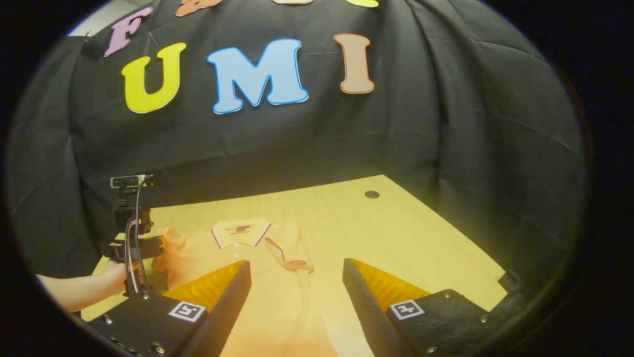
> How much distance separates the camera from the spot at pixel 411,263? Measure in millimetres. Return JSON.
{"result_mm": 379}
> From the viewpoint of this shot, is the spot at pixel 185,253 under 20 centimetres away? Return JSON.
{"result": false}
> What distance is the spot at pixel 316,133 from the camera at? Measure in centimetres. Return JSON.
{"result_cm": 69.8}
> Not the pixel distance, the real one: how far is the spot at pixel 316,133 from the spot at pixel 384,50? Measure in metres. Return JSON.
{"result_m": 0.505}
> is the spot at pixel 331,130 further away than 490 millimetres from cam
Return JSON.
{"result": true}
